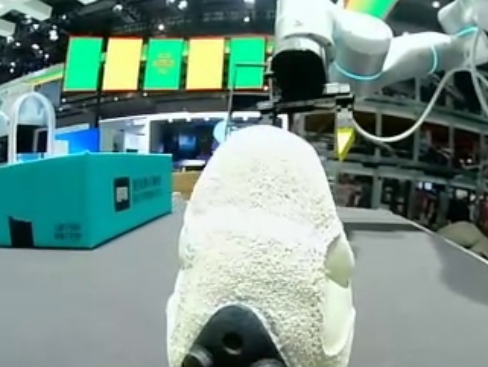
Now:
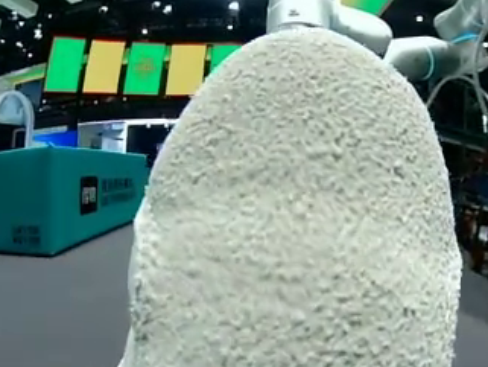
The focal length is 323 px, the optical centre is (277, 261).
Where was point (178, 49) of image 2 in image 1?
[196, 43]
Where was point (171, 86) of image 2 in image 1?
[191, 79]
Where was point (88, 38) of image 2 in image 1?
[105, 37]
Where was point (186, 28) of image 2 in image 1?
[202, 22]
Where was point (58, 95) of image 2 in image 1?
[78, 93]
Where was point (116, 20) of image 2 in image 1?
[131, 18]
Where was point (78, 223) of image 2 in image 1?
[113, 218]
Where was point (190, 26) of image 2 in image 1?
[207, 20]
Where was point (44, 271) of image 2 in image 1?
[84, 265]
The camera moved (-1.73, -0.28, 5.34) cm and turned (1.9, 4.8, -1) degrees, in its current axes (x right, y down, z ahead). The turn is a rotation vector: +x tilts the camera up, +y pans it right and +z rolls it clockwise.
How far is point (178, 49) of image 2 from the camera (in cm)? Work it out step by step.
Match in image 1: (196, 43)
Lens distortion: too large to triangulate
Depth by eye ~ 466.6 cm
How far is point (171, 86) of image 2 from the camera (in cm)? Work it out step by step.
Match in image 1: (191, 79)
Lens distortion: too large to triangulate
Depth by eye ~ 483.6 cm
